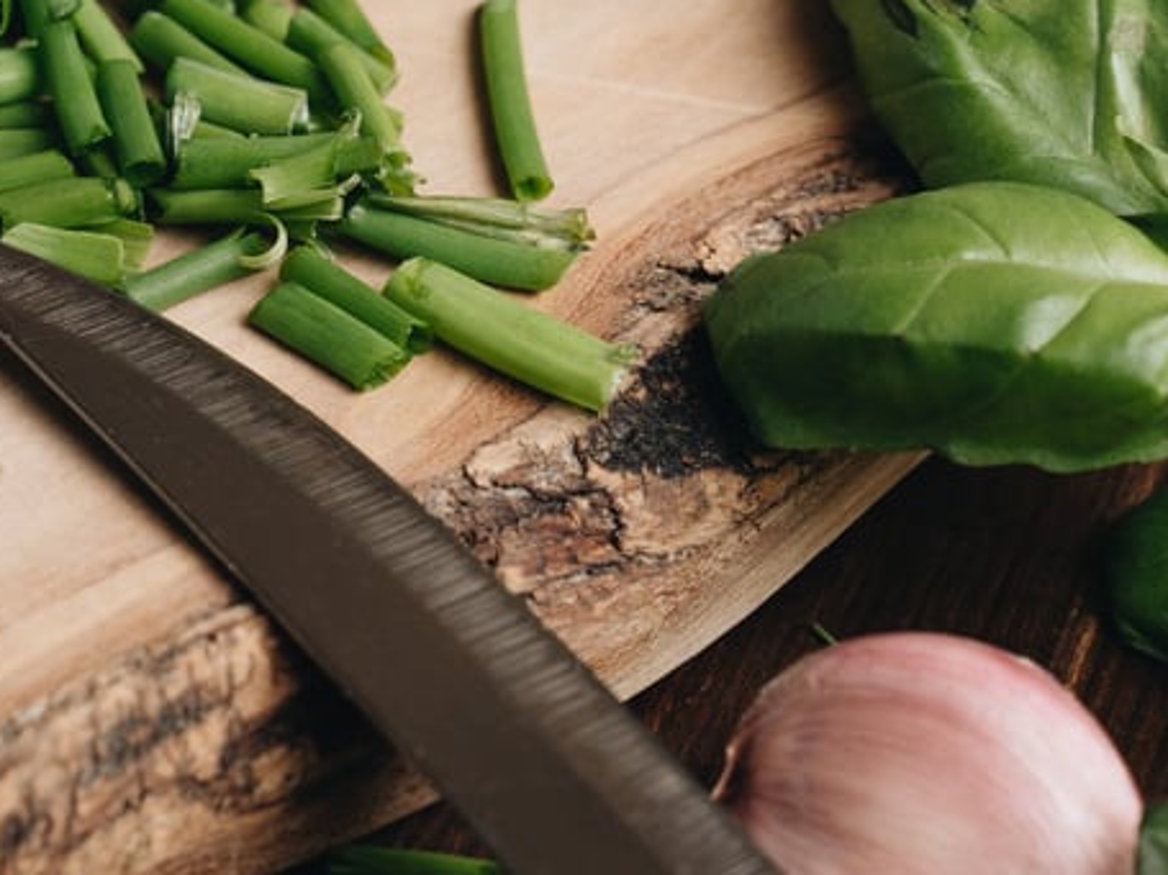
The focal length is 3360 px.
What would the chopped chive pieces at (512,334) measure tip to tip?
2.5 centimetres
